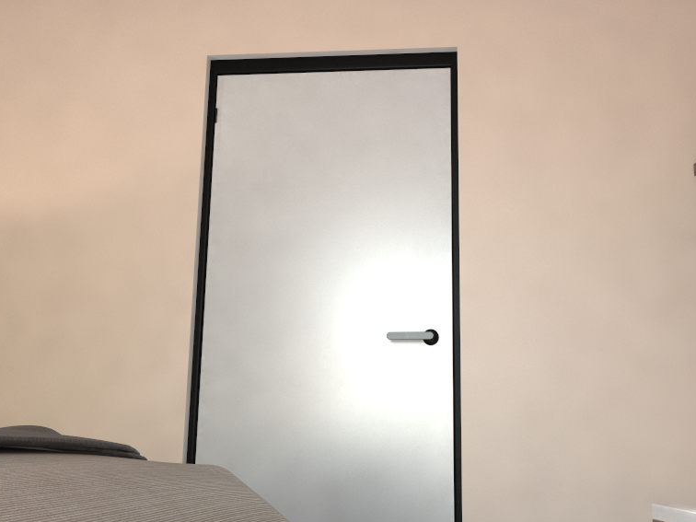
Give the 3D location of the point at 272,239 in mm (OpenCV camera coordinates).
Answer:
(-284, -81, 3142)

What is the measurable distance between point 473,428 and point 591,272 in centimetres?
70

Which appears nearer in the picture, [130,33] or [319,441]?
[319,441]

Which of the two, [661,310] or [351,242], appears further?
[351,242]

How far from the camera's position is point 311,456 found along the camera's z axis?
2.95 metres

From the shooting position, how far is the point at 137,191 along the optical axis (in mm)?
3217

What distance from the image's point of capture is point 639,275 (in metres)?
2.83

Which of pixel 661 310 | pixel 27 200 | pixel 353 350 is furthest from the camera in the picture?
pixel 27 200

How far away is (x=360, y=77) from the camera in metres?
3.23

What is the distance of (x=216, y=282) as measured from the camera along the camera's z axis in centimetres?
314

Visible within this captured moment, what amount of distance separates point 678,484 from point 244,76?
7.35ft

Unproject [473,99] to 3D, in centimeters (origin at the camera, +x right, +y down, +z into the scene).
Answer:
(48, -62, 308)

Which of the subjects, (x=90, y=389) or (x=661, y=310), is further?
(x=90, y=389)

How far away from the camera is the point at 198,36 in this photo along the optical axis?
332cm

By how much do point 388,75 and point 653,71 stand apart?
102 centimetres

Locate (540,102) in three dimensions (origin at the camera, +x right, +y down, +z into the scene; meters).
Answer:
(0.73, -0.60, 3.03)

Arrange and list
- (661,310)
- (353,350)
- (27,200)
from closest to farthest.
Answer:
(661,310), (353,350), (27,200)

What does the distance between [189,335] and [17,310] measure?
26.7 inches

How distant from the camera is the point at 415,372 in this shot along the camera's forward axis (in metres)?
2.95

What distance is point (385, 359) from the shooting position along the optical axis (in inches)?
117

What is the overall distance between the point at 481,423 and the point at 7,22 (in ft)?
8.25

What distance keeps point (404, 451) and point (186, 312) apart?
96 centimetres

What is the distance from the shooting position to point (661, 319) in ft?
9.15
